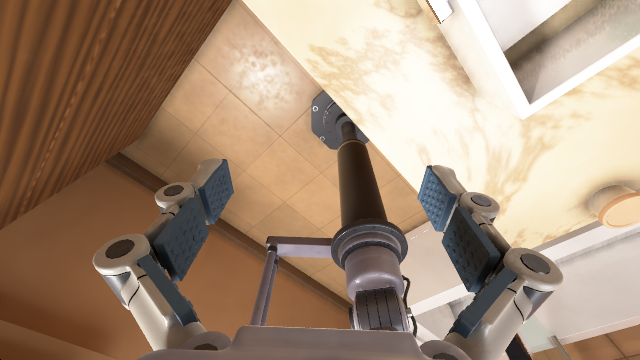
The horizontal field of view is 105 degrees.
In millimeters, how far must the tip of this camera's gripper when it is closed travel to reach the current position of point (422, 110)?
277

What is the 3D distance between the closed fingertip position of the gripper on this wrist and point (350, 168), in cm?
62.1

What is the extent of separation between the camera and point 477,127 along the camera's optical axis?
0.367 meters

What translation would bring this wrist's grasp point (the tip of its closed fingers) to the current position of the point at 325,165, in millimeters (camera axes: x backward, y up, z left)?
(-1333, 85, -29)

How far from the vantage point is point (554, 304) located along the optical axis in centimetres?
159.4

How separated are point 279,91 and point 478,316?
4.251 ft

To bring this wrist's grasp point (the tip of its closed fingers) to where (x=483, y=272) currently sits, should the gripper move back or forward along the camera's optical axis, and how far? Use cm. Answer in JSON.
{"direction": "back", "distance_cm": 5.2}

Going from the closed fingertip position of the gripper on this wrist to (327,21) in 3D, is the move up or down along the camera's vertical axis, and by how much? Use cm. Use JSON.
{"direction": "up", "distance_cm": 19.0}

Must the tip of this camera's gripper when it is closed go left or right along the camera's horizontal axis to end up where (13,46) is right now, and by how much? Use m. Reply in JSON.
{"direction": "left", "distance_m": 0.489}

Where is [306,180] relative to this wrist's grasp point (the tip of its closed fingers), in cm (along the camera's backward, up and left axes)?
(-139.6, -0.4, 8.7)

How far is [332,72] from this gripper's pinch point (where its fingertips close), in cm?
23.9

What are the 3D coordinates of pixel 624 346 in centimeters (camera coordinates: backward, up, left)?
(-145.7, -97.3, -178.0)

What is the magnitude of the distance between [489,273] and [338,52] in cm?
30.4

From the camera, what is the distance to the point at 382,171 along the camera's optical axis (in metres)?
1.485

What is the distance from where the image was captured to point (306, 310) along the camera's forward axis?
6.171 ft

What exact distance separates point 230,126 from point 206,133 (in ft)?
0.489

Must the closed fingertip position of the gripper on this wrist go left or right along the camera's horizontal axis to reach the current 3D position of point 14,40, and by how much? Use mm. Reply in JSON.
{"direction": "left", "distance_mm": 480}

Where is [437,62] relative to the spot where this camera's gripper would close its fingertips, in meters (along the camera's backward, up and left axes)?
(-0.181, 0.150, -0.148)

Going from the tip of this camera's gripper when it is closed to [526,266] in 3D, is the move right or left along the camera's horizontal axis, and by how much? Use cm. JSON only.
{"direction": "right", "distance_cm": 6.1}

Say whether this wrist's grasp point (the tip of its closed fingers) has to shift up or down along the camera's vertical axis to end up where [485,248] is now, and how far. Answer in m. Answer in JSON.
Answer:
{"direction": "down", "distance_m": 0.025}
